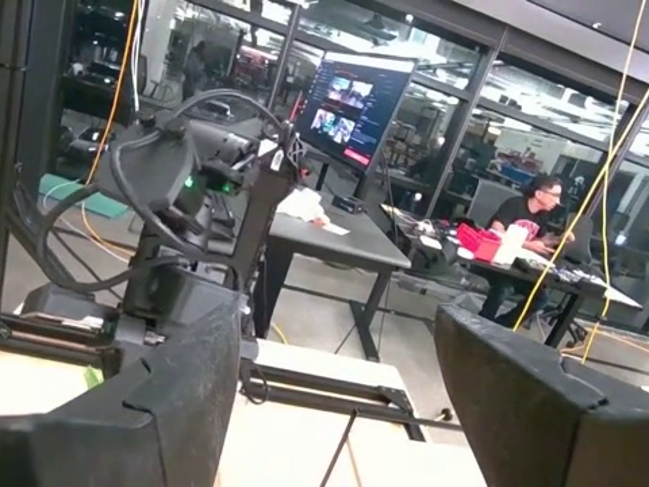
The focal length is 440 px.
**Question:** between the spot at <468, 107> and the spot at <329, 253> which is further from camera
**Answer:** That would be the spot at <468, 107>.

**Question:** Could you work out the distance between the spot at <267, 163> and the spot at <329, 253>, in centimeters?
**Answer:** Somewhere around 85 centimeters.

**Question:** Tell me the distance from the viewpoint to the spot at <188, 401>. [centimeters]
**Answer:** Looks like 7 centimeters.

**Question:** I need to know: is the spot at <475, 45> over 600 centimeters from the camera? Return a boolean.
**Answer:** false

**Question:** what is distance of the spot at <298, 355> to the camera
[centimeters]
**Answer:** The depth is 90 centimeters.

